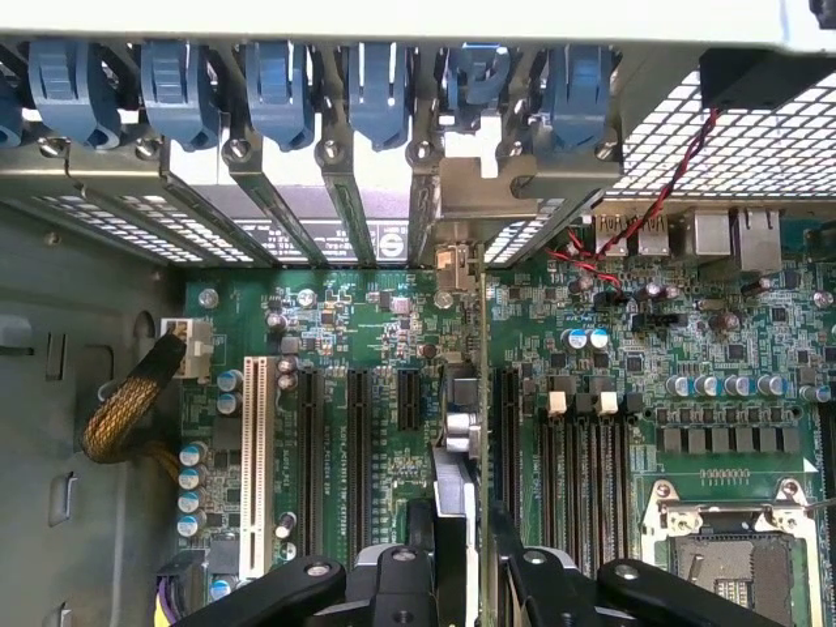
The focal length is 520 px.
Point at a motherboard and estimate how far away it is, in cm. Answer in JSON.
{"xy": [657, 423], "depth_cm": 22.0}
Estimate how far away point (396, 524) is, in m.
0.214
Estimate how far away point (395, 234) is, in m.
0.179
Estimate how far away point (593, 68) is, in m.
0.098
